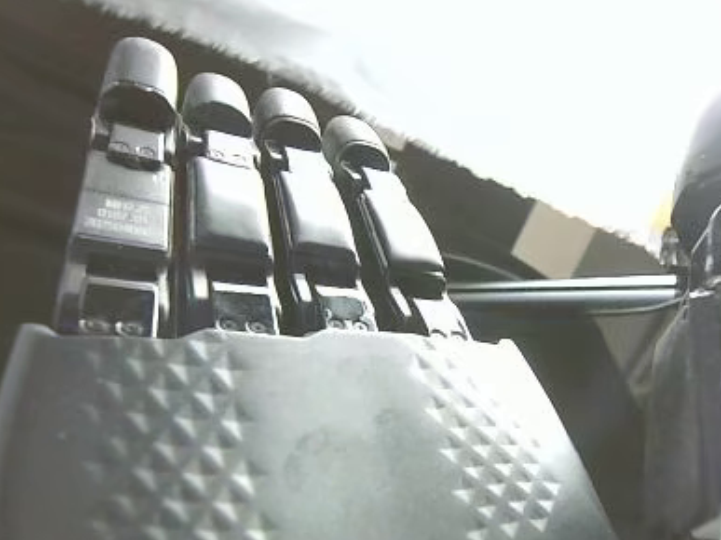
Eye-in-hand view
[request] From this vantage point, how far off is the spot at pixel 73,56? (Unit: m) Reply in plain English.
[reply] Relative to the camera, the spot at pixel 73,56 sits at a depth of 0.784m.
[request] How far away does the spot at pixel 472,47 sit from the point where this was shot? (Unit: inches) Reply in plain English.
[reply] The depth of the spot at pixel 472,47 is 19.8in.
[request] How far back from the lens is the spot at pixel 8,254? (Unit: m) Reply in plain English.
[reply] Looking through the camera, the spot at pixel 8,254 is about 0.610m away.
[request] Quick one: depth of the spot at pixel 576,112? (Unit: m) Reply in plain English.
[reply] The depth of the spot at pixel 576,112 is 0.519m.
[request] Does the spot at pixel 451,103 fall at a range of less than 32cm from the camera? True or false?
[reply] false
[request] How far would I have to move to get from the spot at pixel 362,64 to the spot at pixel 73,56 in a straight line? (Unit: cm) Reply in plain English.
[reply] Measured in 3D, the distance from the spot at pixel 362,64 to the spot at pixel 73,56 is 43.5cm.
